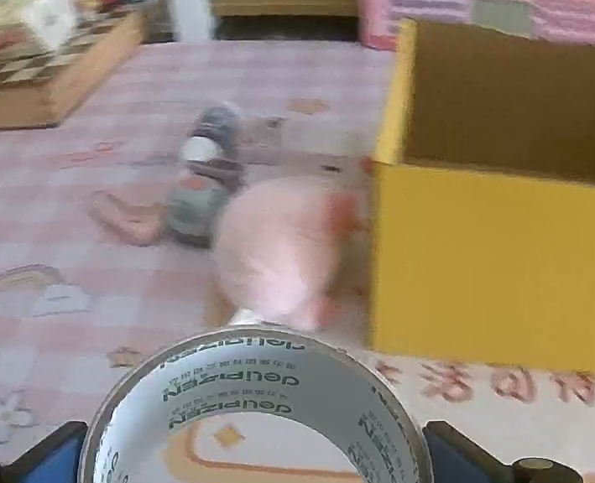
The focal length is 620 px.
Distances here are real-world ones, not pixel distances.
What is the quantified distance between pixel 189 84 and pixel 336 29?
0.22 metres

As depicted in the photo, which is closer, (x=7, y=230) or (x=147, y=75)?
(x=7, y=230)

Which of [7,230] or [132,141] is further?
[132,141]

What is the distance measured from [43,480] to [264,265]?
0.724ft

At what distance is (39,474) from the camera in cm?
10.2

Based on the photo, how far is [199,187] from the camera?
0.41 meters

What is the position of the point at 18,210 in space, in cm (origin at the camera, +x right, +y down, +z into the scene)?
(-22.3, -2.7, 46.8)

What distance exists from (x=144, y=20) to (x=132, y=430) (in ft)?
2.38

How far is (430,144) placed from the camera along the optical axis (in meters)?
0.47

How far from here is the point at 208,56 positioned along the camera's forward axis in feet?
2.29

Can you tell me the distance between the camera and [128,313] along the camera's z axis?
1.208 ft

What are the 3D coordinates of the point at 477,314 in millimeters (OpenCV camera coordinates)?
(88, 35, 296)

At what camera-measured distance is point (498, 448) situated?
11.03 inches

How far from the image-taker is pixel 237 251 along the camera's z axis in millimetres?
324

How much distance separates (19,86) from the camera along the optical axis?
562 mm

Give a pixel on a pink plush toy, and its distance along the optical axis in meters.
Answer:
(275, 253), 0.317 meters

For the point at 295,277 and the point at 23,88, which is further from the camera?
the point at 23,88

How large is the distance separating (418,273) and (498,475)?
195 millimetres

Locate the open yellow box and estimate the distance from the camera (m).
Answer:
[586, 220], 0.247 m
